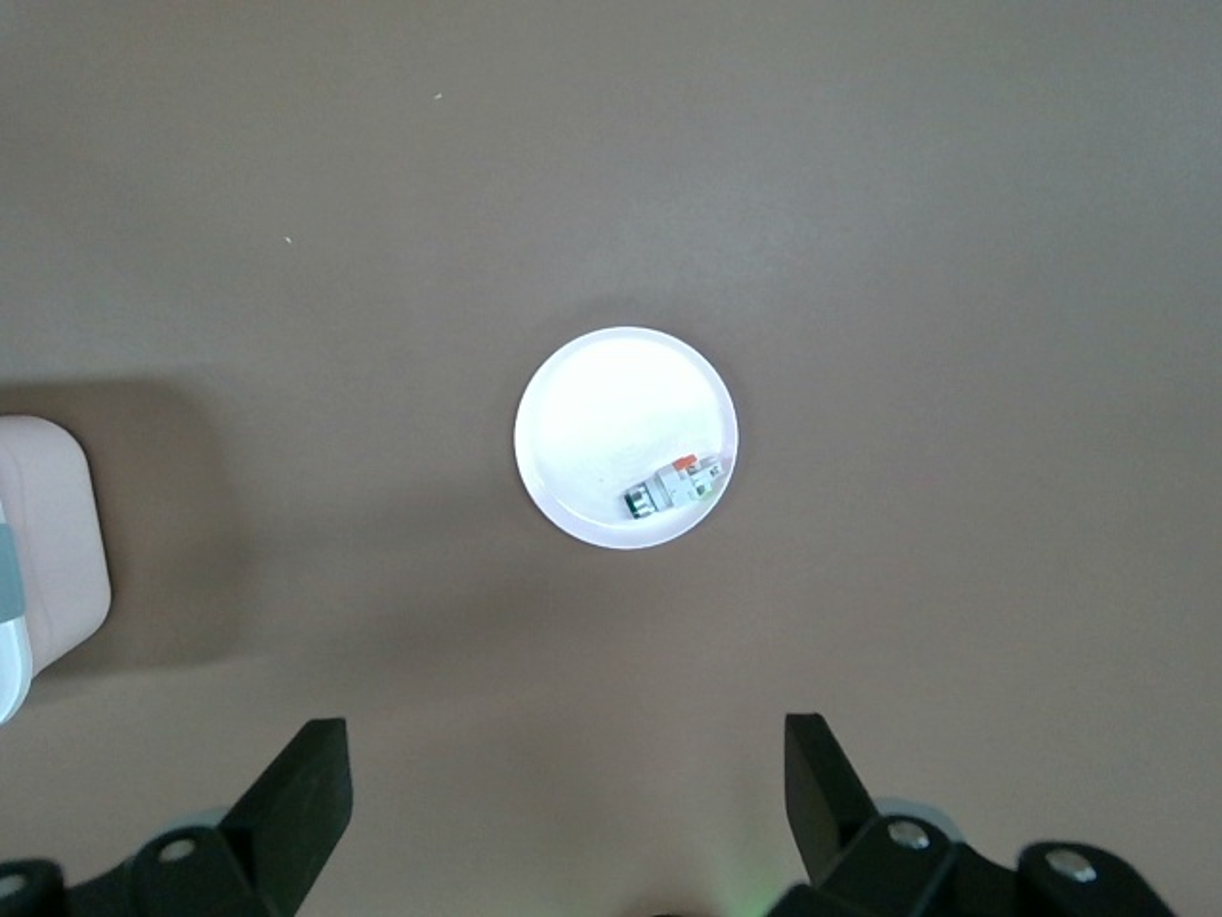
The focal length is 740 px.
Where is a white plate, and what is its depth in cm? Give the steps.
Position in the image: (625, 402)
Edges: (516, 437), (736, 437)
Apparent size = 736 - 516 = 220 px
True size: about 18.3 cm
Depth = focal length * true size / apparent size = 740 * 18.3 / 220 = 61.6 cm
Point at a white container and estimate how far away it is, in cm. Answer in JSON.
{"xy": [52, 562], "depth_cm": 54.7}
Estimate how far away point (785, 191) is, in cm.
60.3
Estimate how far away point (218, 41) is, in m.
0.58
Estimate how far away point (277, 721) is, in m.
0.66
